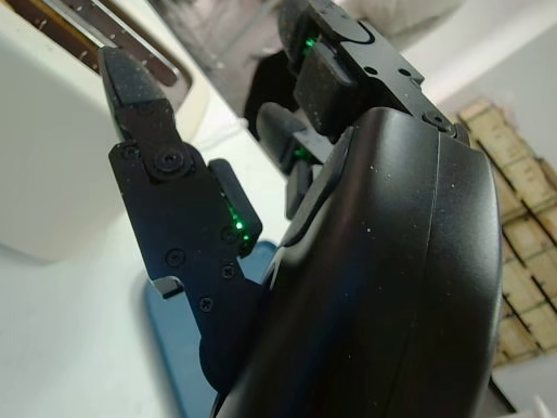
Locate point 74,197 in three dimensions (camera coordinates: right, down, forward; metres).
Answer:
(-0.128, -0.007, 0.201)

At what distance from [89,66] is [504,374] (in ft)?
13.376

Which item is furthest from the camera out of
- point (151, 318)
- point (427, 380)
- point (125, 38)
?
point (151, 318)

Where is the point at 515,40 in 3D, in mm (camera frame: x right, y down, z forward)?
(1761, -1252, 2364)

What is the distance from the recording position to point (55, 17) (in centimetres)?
17.9

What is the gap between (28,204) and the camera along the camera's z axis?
0.200 meters

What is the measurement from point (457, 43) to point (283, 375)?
3459 mm

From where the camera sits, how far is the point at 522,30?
2.377 meters

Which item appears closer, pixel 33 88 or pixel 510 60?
pixel 33 88

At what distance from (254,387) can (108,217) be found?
200 millimetres

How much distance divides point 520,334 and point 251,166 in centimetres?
346.6

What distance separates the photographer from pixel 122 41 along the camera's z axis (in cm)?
21.8

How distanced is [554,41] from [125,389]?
3.138 meters

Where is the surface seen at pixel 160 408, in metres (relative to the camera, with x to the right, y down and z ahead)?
(-0.090, 0.152, 0.257)

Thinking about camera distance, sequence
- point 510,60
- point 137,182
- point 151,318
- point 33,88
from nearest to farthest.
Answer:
point 137,182, point 33,88, point 151,318, point 510,60

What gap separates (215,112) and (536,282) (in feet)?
10.461

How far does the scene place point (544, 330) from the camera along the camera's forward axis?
2866mm

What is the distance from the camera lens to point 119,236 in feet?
1.021

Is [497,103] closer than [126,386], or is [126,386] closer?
[126,386]

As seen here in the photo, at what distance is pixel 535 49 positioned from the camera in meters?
2.280

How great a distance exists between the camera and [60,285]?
0.810 ft

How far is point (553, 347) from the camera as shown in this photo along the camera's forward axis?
9.454 feet

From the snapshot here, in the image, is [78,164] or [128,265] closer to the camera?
[78,164]
